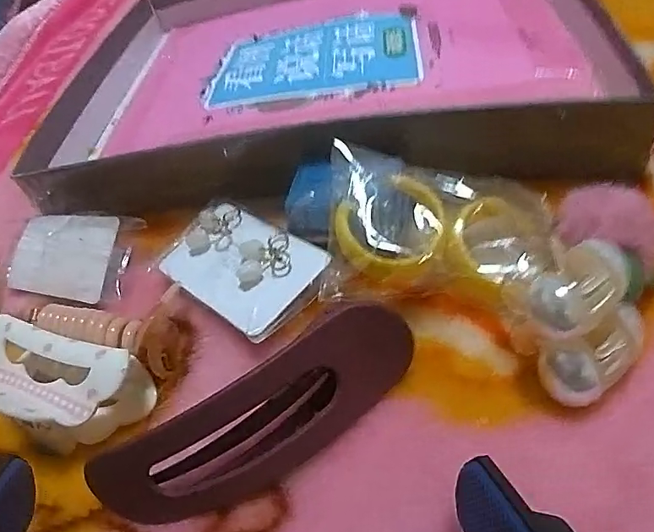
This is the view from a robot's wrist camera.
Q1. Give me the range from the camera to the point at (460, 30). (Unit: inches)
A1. 11.1 in

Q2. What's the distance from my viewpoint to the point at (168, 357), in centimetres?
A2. 17.6 cm

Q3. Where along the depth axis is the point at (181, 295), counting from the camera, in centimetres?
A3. 19.6 cm

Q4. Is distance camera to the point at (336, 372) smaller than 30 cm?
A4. Yes

